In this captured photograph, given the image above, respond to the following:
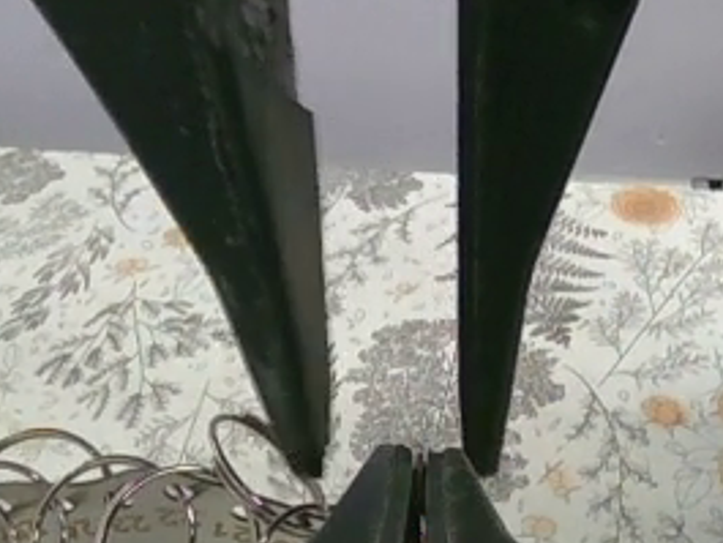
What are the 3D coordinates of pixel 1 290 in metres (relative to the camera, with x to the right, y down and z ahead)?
(-0.204, 0.012, 0.619)

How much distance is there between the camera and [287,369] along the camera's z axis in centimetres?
13.9

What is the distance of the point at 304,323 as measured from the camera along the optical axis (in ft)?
0.460

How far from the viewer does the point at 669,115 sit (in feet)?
2.317

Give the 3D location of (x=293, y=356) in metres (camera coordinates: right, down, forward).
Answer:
(-0.009, 0.011, 0.138)

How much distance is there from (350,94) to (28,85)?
24.7 centimetres

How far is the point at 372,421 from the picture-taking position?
50.8cm

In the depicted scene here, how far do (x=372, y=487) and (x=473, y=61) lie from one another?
0.164 feet

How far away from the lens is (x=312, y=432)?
0.148 meters

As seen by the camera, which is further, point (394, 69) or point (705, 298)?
point (394, 69)

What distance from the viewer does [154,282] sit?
61.2 centimetres

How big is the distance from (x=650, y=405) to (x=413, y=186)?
23.2cm

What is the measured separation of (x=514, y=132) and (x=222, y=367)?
17.67 inches

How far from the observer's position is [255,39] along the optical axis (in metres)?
0.126

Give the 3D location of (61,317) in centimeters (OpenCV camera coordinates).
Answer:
(-16.3, 2.6, 59.3)

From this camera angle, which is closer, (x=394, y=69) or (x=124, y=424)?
(x=124, y=424)

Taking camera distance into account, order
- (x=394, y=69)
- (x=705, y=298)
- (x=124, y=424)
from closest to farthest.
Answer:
(x=124, y=424) < (x=705, y=298) < (x=394, y=69)

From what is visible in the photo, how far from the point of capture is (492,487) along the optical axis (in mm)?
467

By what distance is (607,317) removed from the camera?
1.814ft

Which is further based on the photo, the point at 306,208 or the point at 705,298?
the point at 705,298

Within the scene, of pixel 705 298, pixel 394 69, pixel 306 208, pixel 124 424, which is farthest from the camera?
pixel 394 69

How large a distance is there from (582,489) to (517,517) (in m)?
0.033

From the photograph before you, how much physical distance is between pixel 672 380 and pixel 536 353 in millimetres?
70
